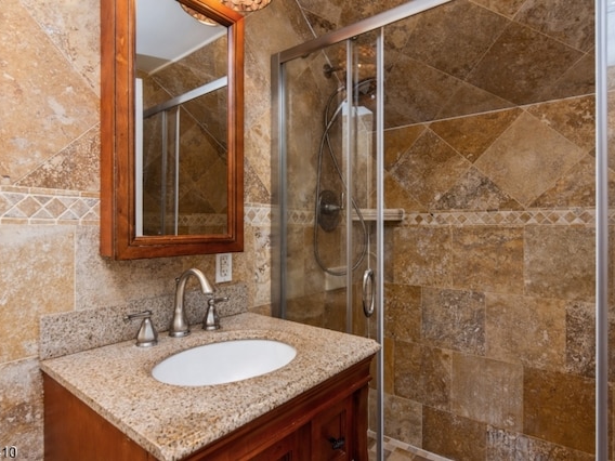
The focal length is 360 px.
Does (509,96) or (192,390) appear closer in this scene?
(192,390)

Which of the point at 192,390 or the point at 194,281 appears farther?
the point at 194,281

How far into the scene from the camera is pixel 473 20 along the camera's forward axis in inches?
61.2

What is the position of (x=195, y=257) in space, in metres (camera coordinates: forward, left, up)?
(1.32, 0.41, -0.10)

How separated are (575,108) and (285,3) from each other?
1.47 m

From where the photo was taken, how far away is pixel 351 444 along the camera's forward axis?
105cm

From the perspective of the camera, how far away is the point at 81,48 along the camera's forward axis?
1020mm

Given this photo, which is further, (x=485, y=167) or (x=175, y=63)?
(x=485, y=167)

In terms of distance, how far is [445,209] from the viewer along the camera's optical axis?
210 centimetres

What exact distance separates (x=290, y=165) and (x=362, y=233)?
1.52ft

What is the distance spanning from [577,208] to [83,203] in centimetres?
206

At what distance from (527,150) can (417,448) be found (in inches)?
70.5

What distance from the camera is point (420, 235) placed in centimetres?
219

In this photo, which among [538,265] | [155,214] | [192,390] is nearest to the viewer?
[192,390]

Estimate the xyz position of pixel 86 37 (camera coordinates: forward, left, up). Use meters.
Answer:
(1.03, 0.64, 0.56)

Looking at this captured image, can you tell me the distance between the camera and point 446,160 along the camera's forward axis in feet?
6.87

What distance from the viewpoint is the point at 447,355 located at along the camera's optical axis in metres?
2.07

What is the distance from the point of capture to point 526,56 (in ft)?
5.42

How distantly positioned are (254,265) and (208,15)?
3.20ft

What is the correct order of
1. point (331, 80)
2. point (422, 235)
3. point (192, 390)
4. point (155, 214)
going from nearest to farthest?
point (192, 390) < point (155, 214) < point (331, 80) < point (422, 235)

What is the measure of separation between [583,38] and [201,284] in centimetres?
176

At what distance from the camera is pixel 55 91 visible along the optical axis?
0.97m

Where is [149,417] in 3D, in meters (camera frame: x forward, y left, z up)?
(0.65, 0.29, -0.34)
